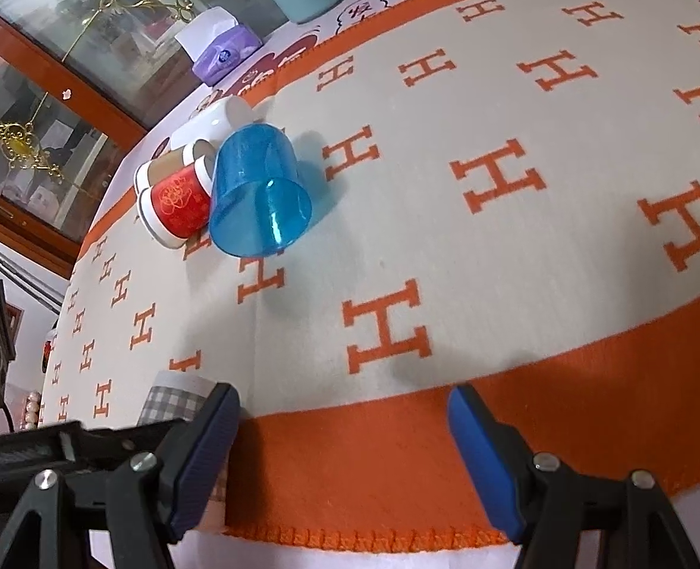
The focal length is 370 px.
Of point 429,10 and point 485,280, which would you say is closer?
point 485,280

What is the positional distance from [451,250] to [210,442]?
0.485 feet

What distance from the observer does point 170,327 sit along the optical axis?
0.30m

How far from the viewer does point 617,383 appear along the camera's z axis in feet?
0.38

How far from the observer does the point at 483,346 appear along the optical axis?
0.514ft

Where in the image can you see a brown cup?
(166, 168)

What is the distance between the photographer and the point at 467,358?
0.522ft

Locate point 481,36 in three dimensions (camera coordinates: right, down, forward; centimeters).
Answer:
(11.8, -22.3, 25.5)

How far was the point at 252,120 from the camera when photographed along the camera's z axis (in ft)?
1.25

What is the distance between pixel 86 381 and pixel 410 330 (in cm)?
43.6

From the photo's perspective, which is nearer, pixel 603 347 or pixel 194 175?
pixel 603 347

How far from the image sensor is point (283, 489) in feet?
0.57

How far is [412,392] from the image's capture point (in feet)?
0.54

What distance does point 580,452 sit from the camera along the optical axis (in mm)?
114

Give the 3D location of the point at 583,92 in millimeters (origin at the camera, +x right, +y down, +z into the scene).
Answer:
(154, -127, 179)

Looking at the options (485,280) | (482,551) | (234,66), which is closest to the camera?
(482,551)

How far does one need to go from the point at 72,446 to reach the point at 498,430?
0.14 m

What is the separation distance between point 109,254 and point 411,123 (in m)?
0.51
